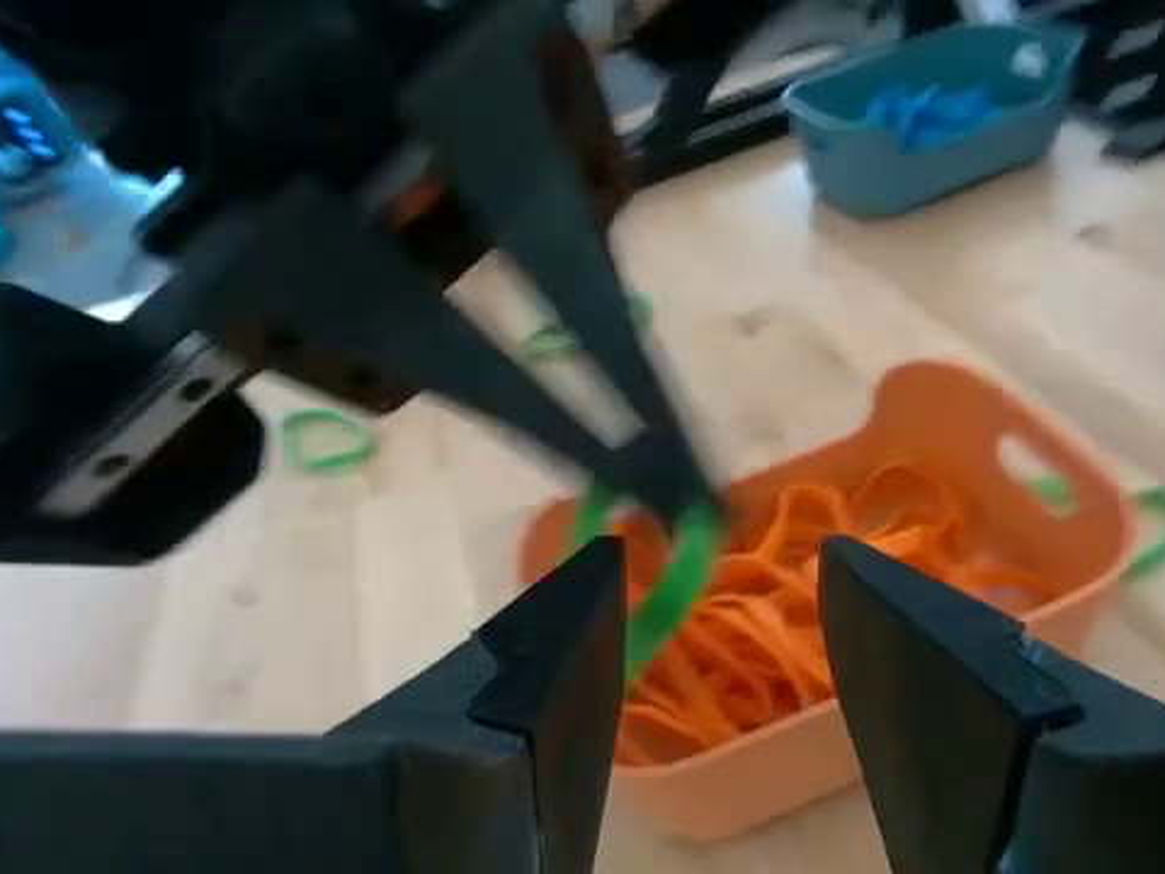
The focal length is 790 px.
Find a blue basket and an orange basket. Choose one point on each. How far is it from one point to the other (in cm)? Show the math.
Blue basket: pixel (872, 178), depth ≈ 43.4 cm
Orange basket: pixel (952, 423), depth ≈ 24.6 cm
Difference across the image ≈ 14.3 cm
Depth difference = 43.4 − 24.6 = 18.8 cm
Straight-line distance = √(difference across the image² + depth difference²) = √(14.3² + 18.8²) = 23.6 cm
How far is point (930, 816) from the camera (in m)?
0.077
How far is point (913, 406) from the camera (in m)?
0.253
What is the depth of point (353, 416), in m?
0.428
